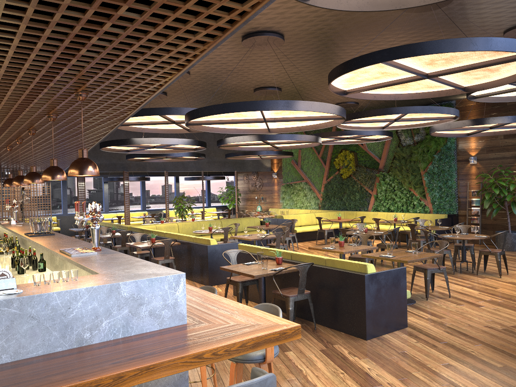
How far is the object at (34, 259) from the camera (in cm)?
569.1
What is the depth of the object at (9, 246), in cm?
710.2
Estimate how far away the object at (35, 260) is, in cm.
558.5
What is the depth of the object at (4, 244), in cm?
734.4
